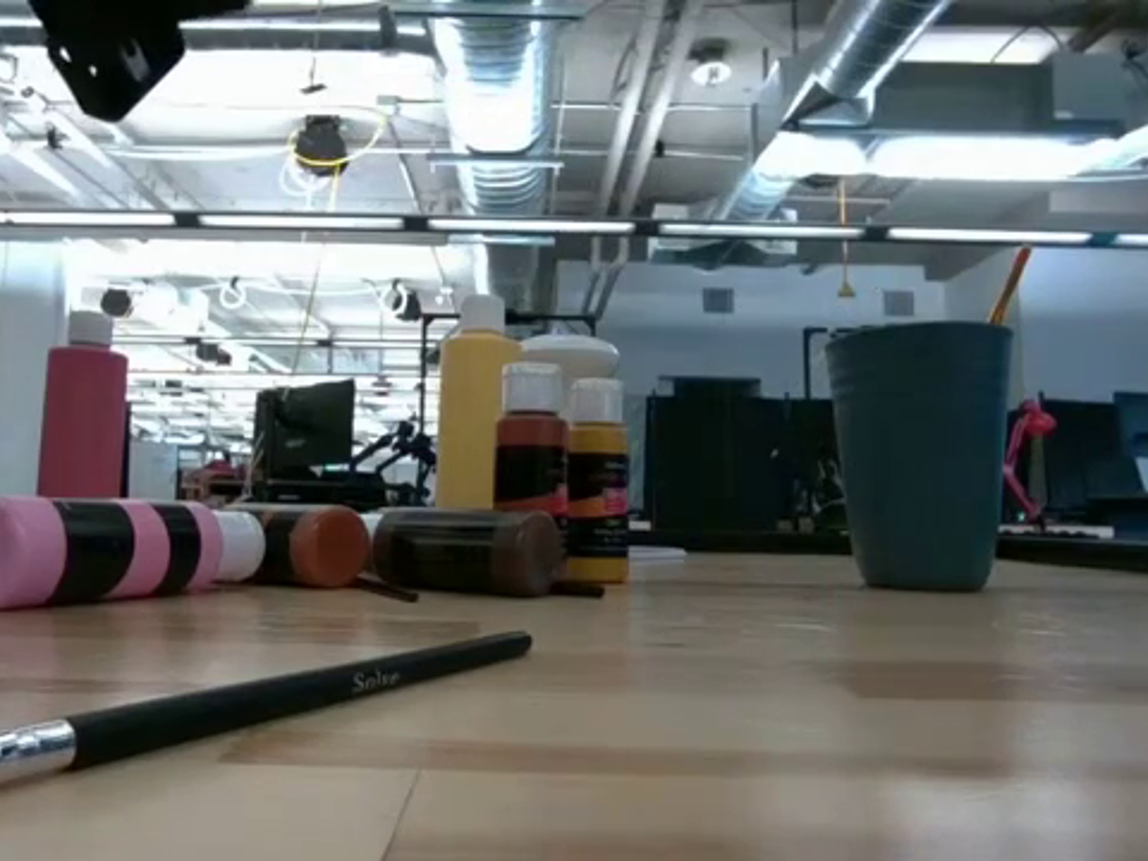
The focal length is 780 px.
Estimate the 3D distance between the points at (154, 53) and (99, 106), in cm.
3.7
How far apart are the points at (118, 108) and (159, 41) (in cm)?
4.2
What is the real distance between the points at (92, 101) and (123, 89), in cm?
1.6
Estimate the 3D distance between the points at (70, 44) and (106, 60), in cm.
3.3
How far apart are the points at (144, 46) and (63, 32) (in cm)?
3.8
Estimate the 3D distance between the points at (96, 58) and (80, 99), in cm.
2.0
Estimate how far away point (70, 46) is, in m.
0.305
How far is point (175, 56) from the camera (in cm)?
34.8
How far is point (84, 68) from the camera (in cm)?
30.9
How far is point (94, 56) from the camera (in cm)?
33.0
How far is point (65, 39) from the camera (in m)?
0.304
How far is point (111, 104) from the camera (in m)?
0.327
